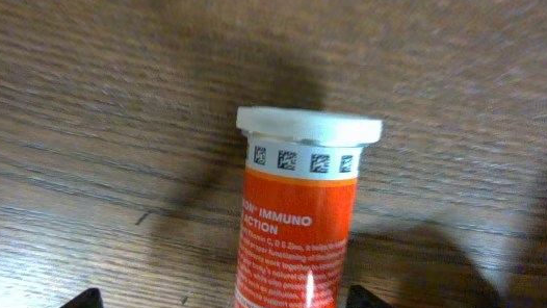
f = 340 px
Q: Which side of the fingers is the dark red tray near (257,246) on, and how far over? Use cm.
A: not visible
Q: What's the left-right and up-down distance between where the gripper is pointing and the orange tube near (294,270)? Use cm.
A: right 1.7, up 2.0
